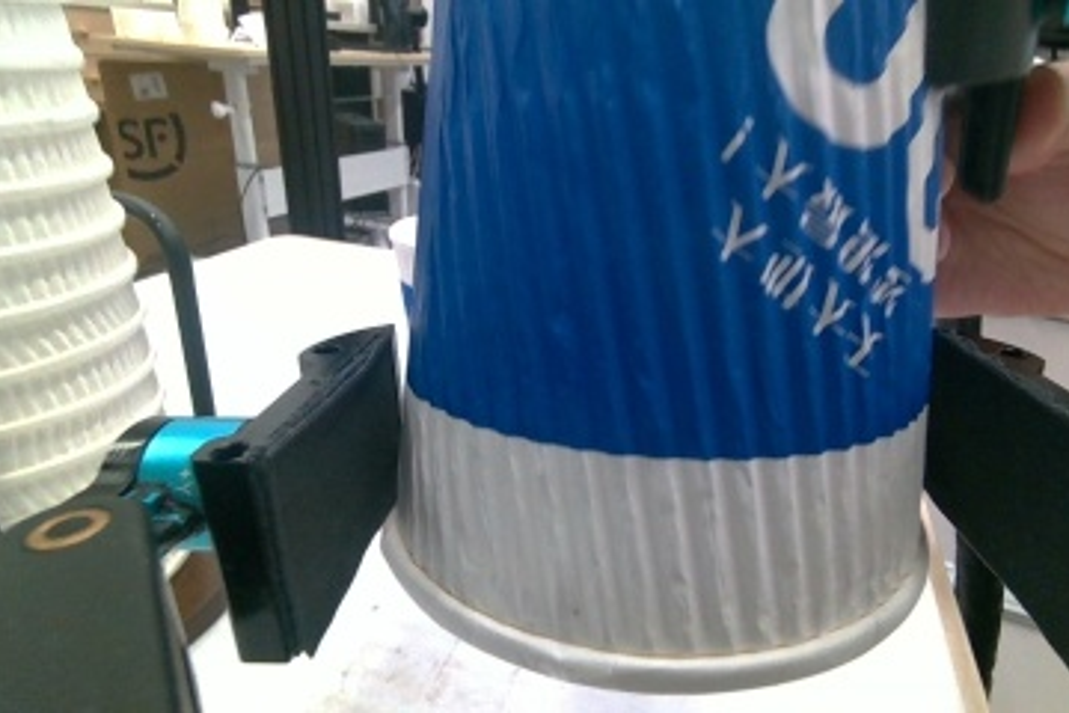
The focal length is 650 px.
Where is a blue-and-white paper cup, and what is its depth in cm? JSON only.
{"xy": [654, 530], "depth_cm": 6.7}
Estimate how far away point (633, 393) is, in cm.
6.5
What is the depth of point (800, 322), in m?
0.065
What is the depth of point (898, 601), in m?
0.077
